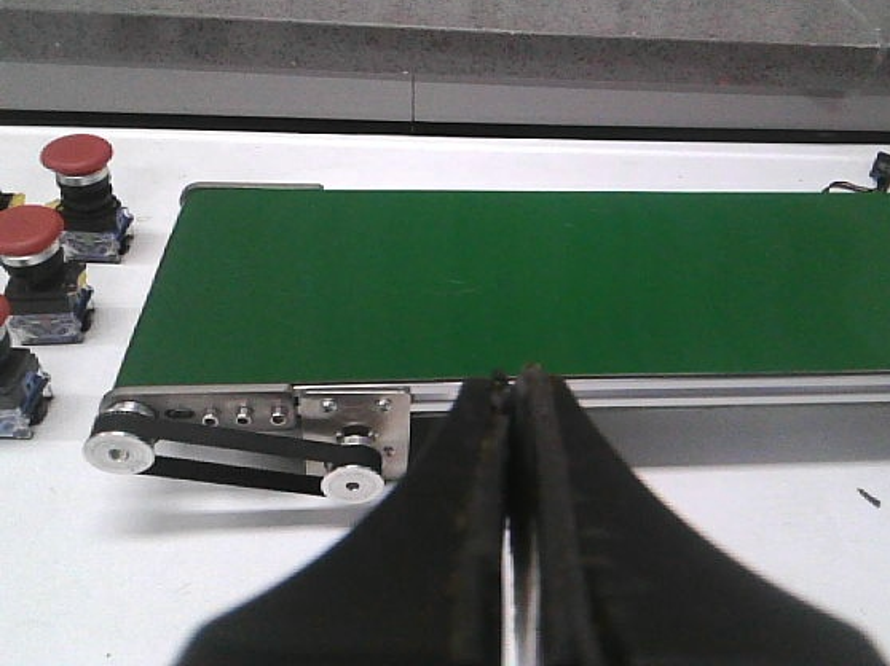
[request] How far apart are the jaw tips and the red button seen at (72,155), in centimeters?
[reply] 43.7cm
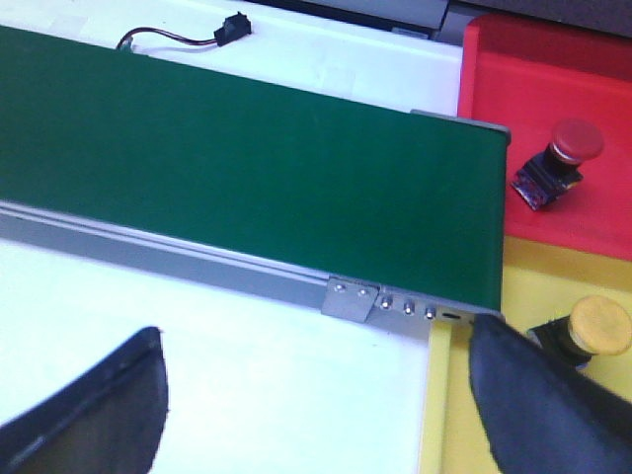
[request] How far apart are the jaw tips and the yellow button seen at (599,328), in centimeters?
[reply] 24.8cm
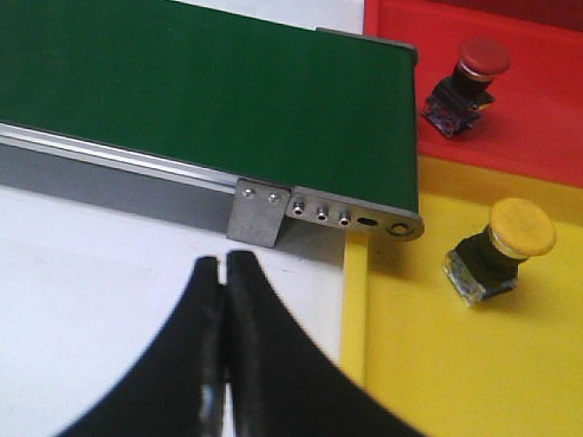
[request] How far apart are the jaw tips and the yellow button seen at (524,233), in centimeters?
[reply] 27.7cm
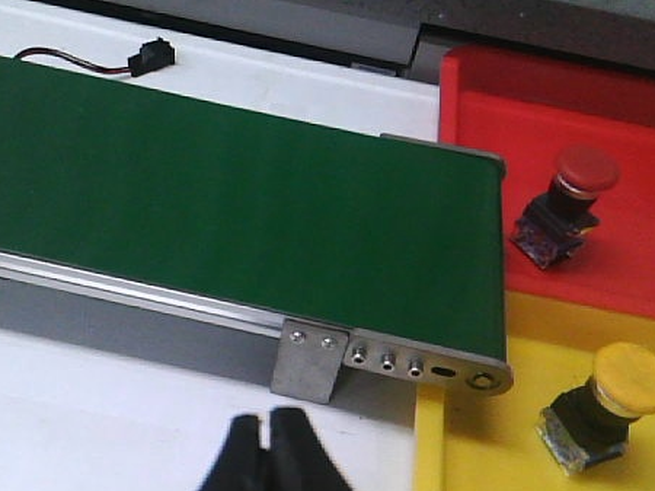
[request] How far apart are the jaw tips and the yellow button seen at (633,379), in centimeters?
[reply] 28.0cm
